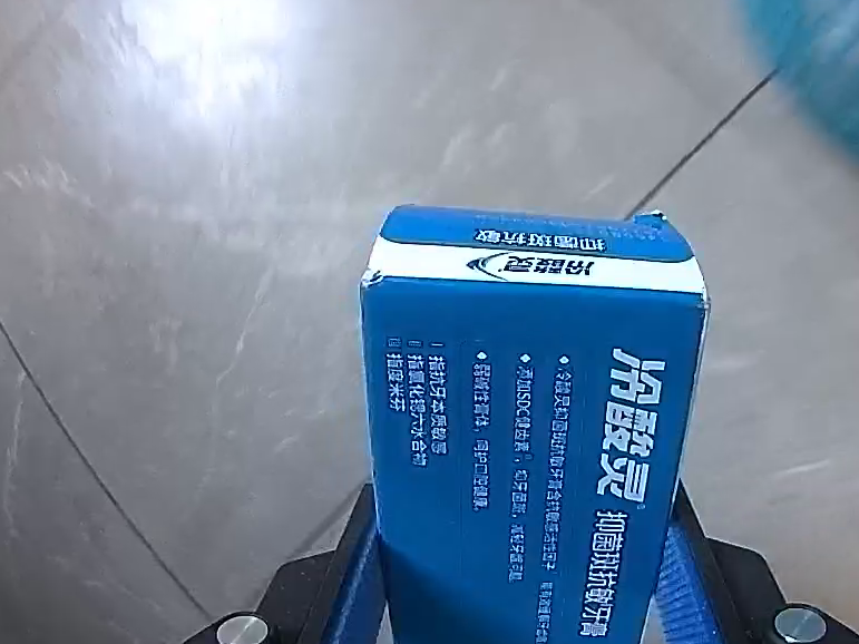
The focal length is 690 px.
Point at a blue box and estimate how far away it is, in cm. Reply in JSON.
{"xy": [529, 351], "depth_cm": 8.1}
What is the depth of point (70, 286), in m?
0.300
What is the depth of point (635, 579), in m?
0.096
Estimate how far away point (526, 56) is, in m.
0.296
